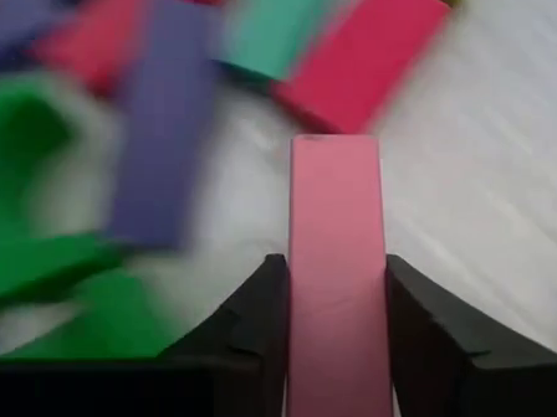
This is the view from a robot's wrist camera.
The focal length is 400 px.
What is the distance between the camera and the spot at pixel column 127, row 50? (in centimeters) 13.7 centimeters
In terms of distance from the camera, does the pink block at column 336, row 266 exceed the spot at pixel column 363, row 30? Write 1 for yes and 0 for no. 0
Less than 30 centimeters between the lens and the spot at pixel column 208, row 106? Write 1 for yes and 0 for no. 1
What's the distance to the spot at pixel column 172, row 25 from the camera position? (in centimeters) 12.8 centimeters
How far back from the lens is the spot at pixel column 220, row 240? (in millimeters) 136 millimeters
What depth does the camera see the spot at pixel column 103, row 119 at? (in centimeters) 14.7 centimeters
